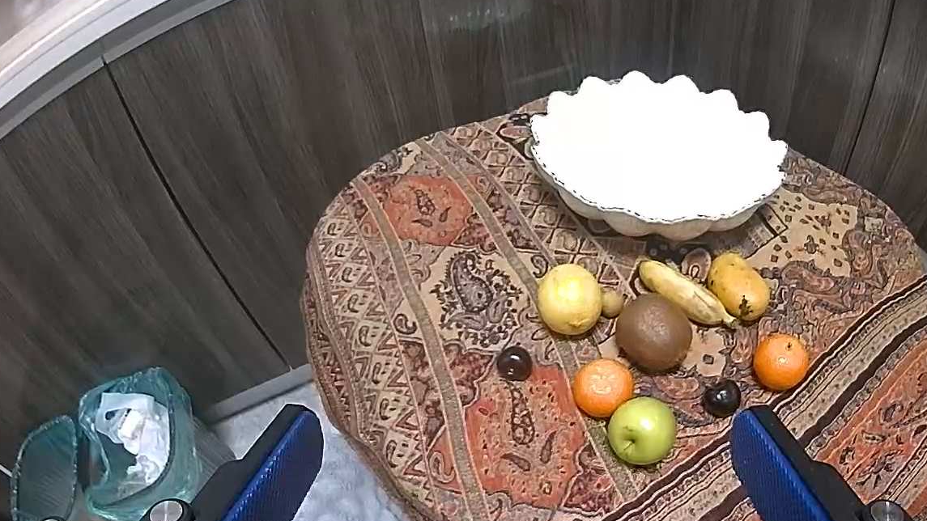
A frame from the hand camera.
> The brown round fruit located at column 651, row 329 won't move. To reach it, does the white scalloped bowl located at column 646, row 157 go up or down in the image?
Down
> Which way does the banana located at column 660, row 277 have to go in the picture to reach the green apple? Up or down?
Down
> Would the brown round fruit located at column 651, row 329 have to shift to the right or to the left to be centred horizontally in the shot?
Left
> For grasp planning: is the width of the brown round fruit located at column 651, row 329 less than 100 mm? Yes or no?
Yes
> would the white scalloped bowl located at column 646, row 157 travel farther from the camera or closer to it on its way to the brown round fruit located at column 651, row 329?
Closer
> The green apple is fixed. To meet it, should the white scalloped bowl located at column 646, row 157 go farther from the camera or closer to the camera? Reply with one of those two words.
Closer
